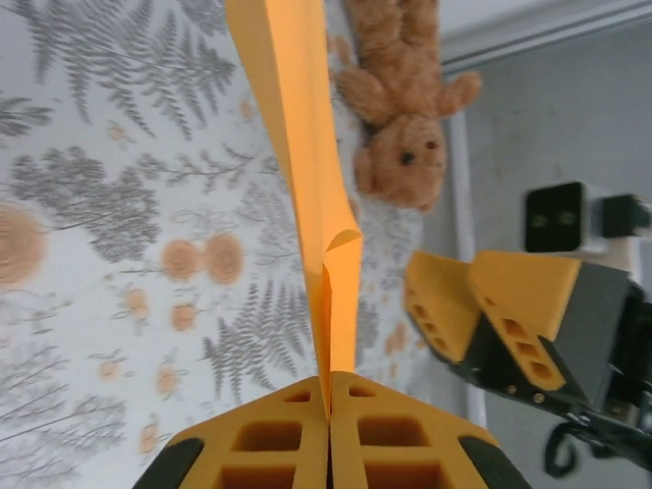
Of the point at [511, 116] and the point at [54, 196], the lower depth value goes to the point at [54, 196].
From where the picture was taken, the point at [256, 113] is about 354 millimeters away.
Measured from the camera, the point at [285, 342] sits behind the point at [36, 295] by 165 millimeters.
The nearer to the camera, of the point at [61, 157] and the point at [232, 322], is the point at [61, 157].
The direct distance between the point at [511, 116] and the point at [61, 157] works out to 696 millimeters.
